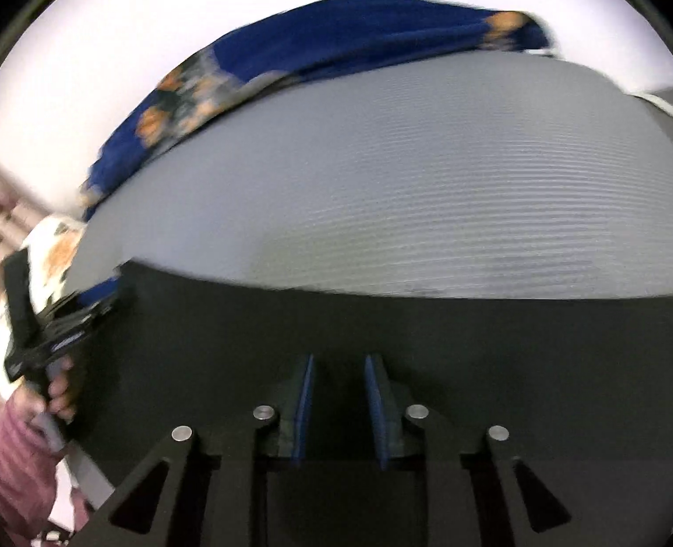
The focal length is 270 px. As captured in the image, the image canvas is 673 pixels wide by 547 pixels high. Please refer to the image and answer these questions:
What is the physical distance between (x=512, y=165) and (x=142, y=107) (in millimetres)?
537

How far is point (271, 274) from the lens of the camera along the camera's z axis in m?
0.175

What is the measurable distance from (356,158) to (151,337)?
21.8 centimetres

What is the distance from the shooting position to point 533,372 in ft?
0.311

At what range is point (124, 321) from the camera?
0.206 m

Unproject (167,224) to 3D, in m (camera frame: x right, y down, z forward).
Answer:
(-0.192, -0.059, 0.265)

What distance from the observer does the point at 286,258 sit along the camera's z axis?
0.580 feet

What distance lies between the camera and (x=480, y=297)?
0.124 metres

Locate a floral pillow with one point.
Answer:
(54, 251)

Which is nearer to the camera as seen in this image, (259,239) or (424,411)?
(424,411)

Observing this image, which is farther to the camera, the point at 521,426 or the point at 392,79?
the point at 392,79

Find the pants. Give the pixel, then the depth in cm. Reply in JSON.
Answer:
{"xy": [473, 335], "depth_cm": 11.3}

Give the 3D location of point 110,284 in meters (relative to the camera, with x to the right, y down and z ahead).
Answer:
(-0.258, 0.007, 0.231)

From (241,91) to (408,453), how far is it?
414 millimetres

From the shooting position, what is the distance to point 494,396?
0.318 ft

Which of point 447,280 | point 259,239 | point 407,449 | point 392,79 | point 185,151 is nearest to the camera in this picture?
point 407,449

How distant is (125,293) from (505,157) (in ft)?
1.198

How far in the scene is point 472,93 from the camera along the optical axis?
0.192m

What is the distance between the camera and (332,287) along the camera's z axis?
15.6cm
